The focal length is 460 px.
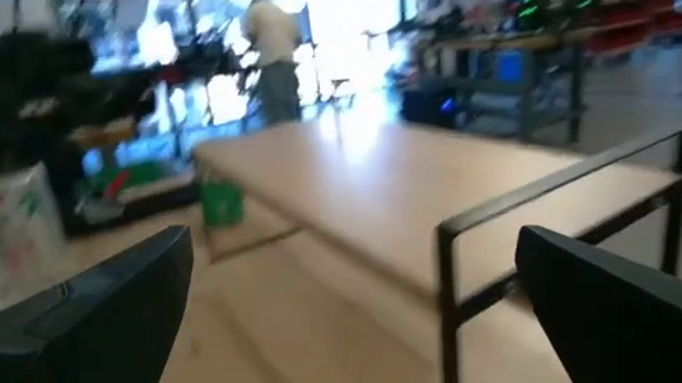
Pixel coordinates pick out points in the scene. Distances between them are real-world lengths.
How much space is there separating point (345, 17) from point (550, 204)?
4476mm

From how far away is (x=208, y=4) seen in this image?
3.809 meters

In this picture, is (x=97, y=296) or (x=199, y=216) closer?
(x=97, y=296)

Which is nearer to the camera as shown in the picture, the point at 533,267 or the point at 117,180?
the point at 533,267

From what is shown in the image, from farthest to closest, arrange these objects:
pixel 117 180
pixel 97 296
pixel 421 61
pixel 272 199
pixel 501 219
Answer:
pixel 421 61 > pixel 117 180 > pixel 272 199 > pixel 501 219 > pixel 97 296

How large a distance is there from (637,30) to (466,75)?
66.40 inches

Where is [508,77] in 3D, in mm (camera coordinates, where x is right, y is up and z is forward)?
(1285, 876, 3519)

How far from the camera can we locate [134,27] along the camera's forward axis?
3510 millimetres

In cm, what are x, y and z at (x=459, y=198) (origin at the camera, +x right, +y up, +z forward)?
(7.3, -0.4, 28.5)

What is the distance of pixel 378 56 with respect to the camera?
14.966ft

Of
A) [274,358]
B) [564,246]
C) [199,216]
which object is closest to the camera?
[564,246]

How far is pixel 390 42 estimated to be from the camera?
451.5cm

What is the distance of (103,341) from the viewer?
7.0cm

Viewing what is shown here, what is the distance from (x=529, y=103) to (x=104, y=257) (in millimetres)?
3420

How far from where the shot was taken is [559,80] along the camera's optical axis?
3.730 metres

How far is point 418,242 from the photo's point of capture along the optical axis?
0.238 m

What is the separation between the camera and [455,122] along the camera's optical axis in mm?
3892

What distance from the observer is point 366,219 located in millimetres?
268

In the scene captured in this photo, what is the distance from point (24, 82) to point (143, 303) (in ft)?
1.669

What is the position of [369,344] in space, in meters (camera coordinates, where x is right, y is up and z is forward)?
(0.023, -0.125, 0.380)

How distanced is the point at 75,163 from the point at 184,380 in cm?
44.7

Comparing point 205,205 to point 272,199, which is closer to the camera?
point 272,199

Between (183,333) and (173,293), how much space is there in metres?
0.350
